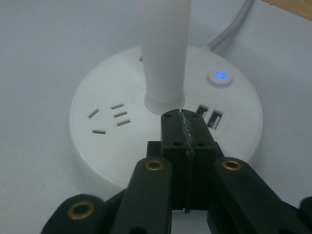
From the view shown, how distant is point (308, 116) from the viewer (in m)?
0.16

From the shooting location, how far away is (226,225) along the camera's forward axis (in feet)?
0.22

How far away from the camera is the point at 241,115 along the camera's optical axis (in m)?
0.13

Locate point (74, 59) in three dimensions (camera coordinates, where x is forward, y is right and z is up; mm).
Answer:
(207, -74, 53)

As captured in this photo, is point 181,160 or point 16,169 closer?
point 181,160

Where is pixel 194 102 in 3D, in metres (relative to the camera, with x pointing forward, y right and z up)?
(0.135, 0.023, 0.009)

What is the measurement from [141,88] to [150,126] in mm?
30

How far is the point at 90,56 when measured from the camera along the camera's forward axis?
208 millimetres

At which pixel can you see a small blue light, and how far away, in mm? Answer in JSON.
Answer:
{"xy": [218, 77], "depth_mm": 143}

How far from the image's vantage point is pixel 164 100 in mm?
121

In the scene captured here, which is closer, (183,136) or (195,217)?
(183,136)

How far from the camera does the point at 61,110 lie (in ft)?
0.56

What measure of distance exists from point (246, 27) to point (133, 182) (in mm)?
221

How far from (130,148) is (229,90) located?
0.07 m

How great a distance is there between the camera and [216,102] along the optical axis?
134 mm

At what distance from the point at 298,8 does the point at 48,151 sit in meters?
0.33

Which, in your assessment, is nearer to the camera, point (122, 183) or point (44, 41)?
point (122, 183)

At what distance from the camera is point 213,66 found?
0.504 feet
